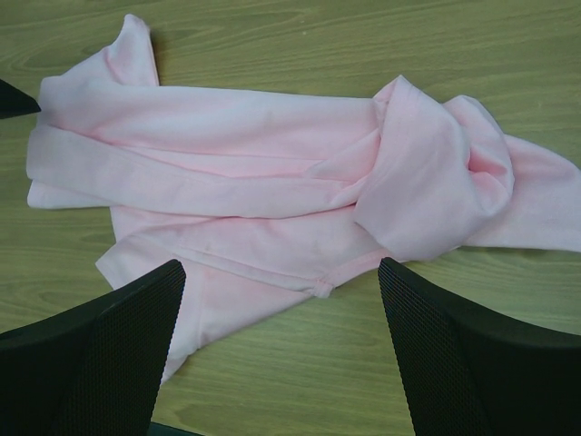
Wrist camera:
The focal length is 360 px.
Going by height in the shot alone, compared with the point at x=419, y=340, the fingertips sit higher.
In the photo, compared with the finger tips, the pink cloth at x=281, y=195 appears higher.
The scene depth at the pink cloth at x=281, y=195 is 12 inches.
